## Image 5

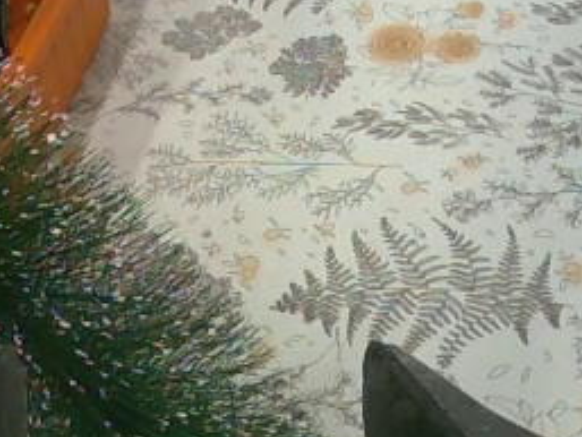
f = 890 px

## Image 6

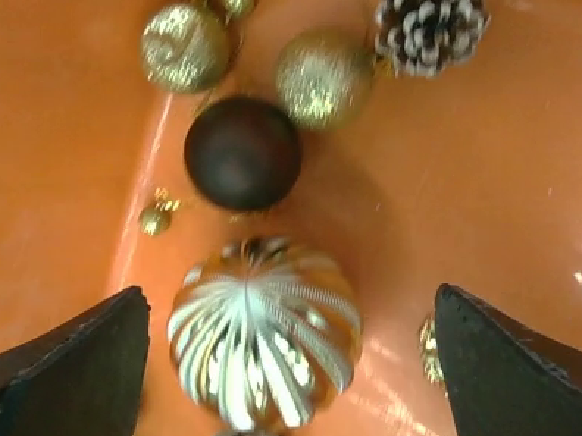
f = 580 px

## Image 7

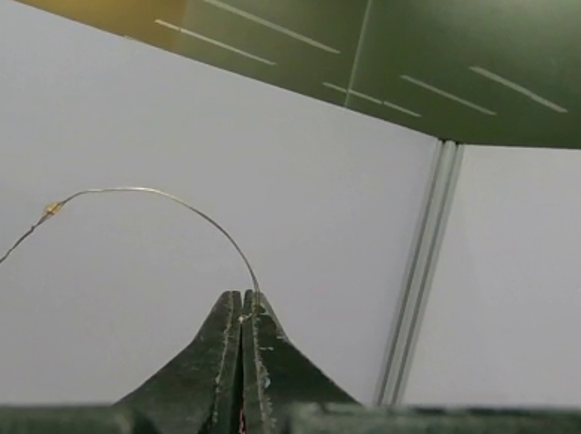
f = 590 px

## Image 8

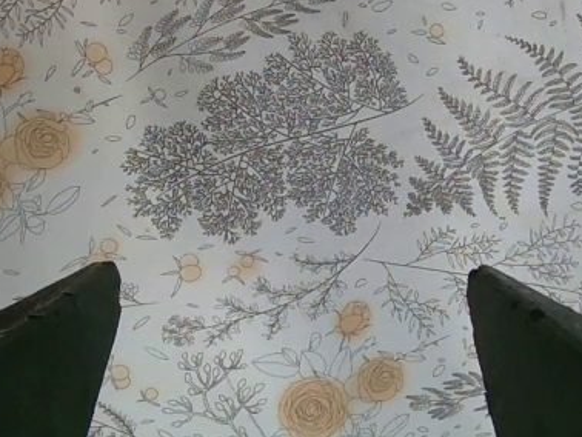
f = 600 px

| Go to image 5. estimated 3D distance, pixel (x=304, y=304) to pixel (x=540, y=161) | 16.8 cm |
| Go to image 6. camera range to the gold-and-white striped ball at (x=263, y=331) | 19.6 cm |
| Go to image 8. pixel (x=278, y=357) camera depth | 33.1 cm |
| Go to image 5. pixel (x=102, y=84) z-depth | 65.0 cm |
